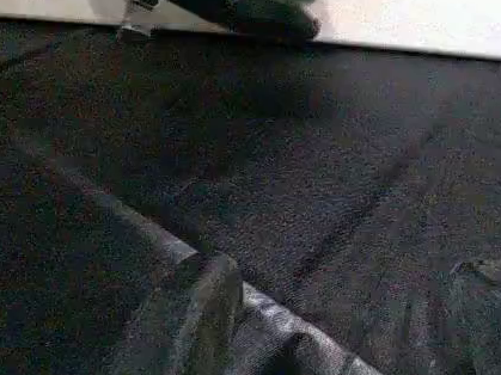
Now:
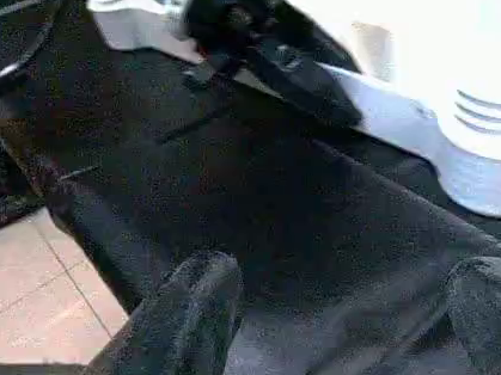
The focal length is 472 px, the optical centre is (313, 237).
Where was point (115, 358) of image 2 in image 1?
on the gripper
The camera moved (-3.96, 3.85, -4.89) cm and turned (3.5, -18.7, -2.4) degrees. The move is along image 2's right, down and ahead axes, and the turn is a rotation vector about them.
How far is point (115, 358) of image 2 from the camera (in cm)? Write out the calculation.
In image 1: it moves with the camera, so can't triangulate
Depth ≈ 6.8 cm
